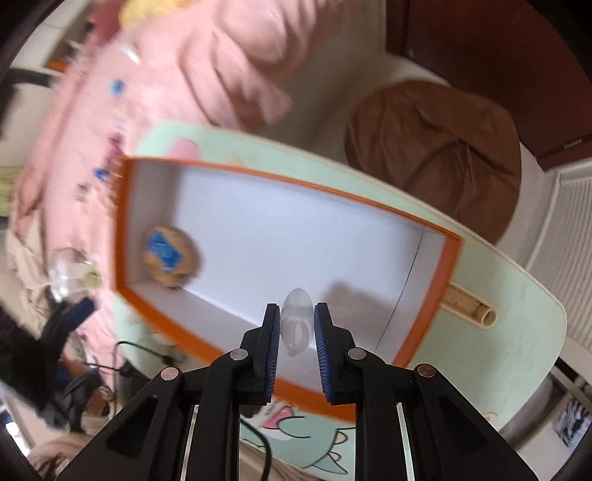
**Question:** In this picture, how far from the camera is the point at 210,172, in cm?
**Answer:** About 16.9 cm

**Question:** Which lies at the greater depth: the point at 136,353 or the point at 353,344?
**Answer:** The point at 136,353

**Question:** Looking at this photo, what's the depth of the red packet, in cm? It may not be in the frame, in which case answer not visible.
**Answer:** not visible

